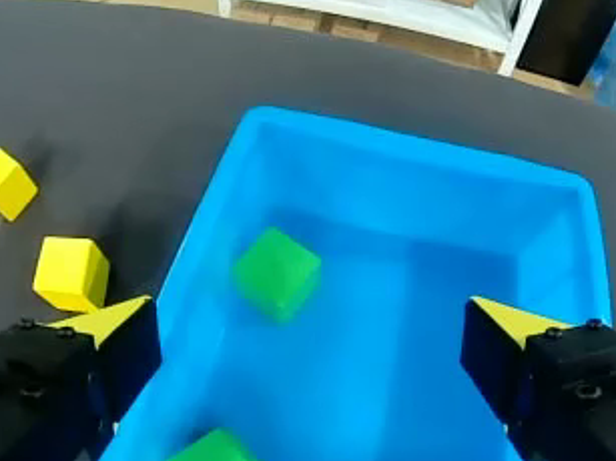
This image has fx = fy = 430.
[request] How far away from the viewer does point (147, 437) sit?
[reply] Maybe 0.132 m.
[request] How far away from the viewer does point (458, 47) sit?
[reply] Maybe 1.403 m.
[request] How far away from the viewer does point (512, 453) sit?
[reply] Maybe 0.171 m.
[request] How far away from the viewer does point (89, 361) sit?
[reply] Maybe 0.072 m.
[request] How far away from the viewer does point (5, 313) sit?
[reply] Maybe 0.201 m.
